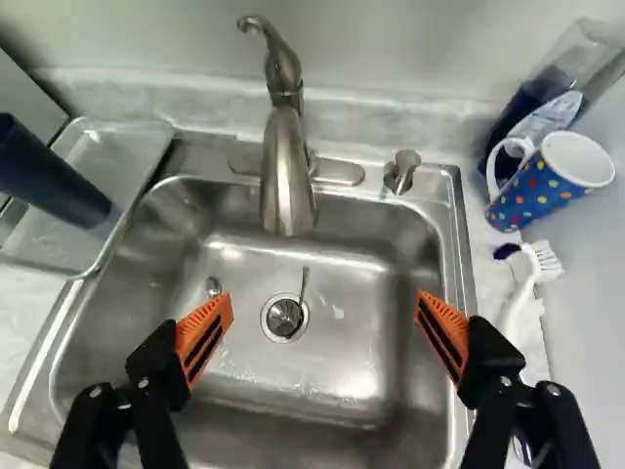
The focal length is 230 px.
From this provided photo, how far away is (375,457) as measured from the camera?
12.59 inches

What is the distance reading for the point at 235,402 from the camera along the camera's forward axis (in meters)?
0.451

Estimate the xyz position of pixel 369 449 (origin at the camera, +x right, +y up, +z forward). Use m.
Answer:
(0.071, -0.304, 0.341)

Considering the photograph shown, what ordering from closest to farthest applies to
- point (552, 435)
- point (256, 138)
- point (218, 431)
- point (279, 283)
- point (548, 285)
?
point (552, 435) → point (548, 285) → point (218, 431) → point (256, 138) → point (279, 283)

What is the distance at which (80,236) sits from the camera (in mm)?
391

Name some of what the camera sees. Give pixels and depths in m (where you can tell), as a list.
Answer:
- blue spotted mug (551, 181): 0.279 m
- clear container (586, 58)
- brush (521, 292): 0.330 m
- tray (127, 156): 0.461 m
- sink (460, 244): 0.382 m
- tap (287, 187): 0.197 m

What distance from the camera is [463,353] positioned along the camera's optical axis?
12.0 centimetres

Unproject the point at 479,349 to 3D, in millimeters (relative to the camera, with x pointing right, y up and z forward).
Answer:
(77, -51, 112)

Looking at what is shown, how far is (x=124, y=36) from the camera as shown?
37.2 cm

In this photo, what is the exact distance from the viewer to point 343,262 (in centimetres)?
57.9

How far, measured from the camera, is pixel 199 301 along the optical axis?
0.541m

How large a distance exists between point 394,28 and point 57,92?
0.651 m

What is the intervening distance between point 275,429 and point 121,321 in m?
0.318

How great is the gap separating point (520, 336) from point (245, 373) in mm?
484

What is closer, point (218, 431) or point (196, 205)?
point (218, 431)

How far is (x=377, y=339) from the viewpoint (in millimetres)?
495

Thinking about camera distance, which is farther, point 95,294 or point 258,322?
point 258,322

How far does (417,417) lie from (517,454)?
0.116 meters
